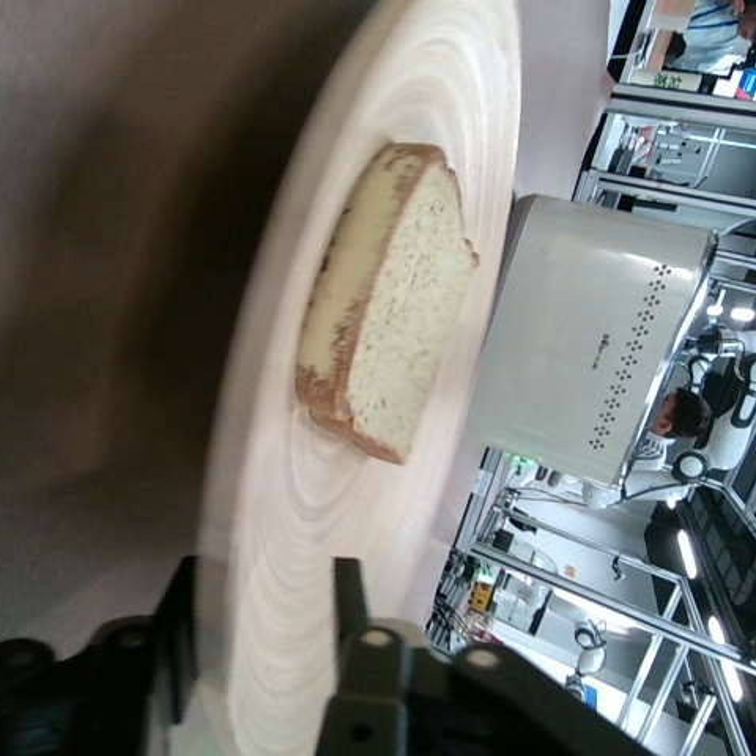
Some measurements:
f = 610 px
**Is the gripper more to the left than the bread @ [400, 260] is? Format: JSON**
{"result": true}

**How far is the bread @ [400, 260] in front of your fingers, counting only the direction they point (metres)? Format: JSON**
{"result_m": 0.021}

